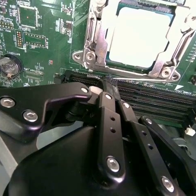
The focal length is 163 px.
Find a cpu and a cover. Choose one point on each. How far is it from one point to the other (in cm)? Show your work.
Cpu: pixel (138, 36), depth: about 12.7 cm
Cover: pixel (102, 45), depth: about 13.5 cm
Difference across the image: about 2.9 cm
Depth difference = 13.5 - 12.7 = 0.8 cm
Straight-line distance = sqrt(difference across the image^2 + depth difference^2) = sqrt(2.9^2 + 0.8^2) = 3.0 cm
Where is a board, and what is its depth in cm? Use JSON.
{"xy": [44, 53], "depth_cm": 15.3}
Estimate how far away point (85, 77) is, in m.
0.16
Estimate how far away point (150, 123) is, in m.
0.12
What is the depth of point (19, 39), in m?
0.15
